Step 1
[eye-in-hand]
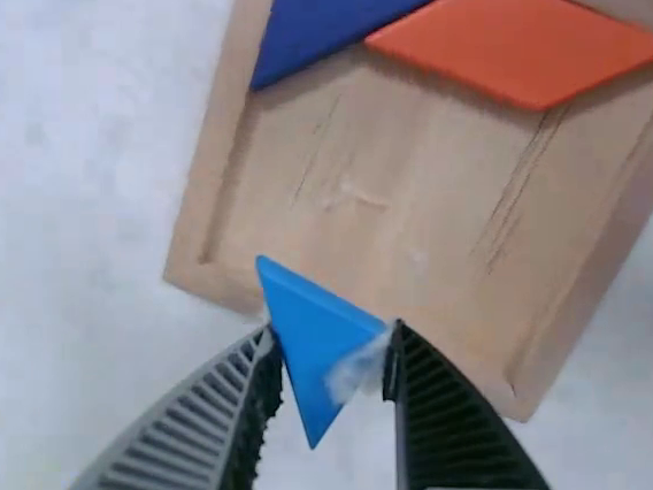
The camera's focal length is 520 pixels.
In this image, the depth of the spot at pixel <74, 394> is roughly seven inches.
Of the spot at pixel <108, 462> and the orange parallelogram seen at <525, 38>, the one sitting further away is the orange parallelogram seen at <525, 38>.
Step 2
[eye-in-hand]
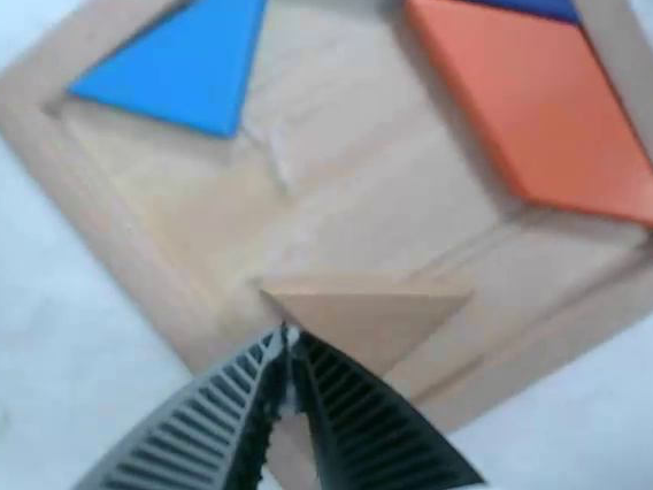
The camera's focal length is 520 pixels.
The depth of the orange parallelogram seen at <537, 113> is four inches.
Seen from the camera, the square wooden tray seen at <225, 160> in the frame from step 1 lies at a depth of five inches.
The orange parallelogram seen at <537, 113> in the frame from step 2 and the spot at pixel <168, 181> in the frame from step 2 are three inches apart.
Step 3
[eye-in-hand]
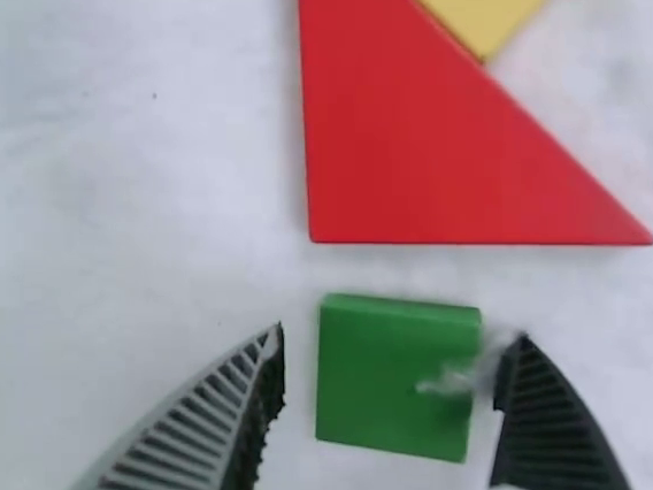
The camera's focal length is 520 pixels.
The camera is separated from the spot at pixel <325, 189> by four inches.
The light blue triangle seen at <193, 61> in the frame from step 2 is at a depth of four inches.
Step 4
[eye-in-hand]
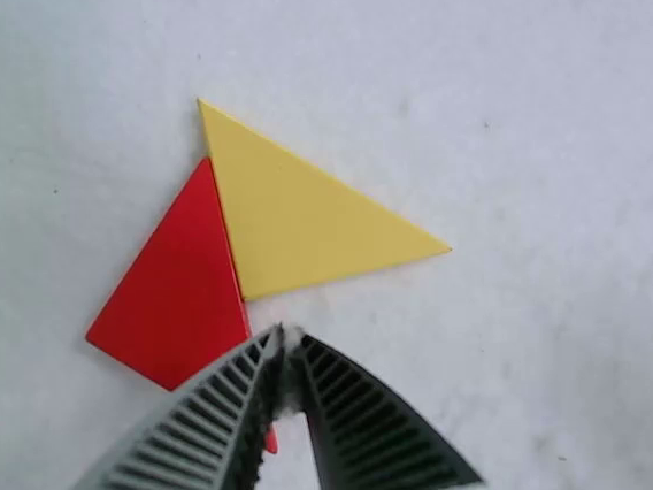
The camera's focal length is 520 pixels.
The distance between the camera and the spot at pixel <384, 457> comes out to four inches.
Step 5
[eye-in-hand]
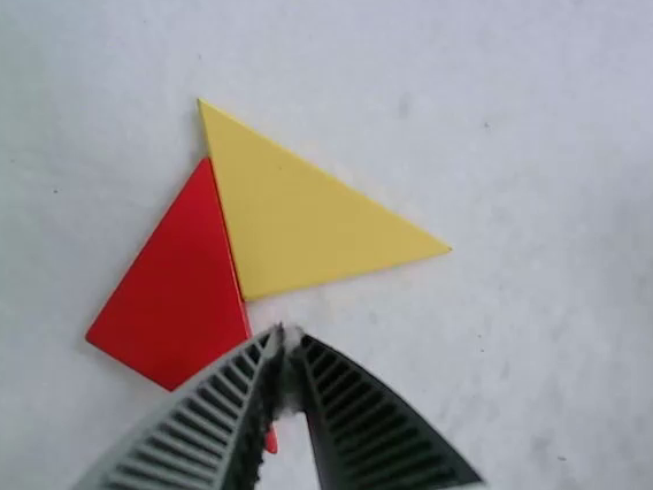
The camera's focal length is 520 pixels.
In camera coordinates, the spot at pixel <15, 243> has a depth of six inches.
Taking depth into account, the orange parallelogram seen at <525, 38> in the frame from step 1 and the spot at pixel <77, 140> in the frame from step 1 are five inches apart.
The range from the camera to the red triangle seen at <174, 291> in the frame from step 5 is six inches.
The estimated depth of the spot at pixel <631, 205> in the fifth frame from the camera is six inches.
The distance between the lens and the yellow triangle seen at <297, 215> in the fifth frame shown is six inches.
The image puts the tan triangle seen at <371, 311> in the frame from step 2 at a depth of five inches.
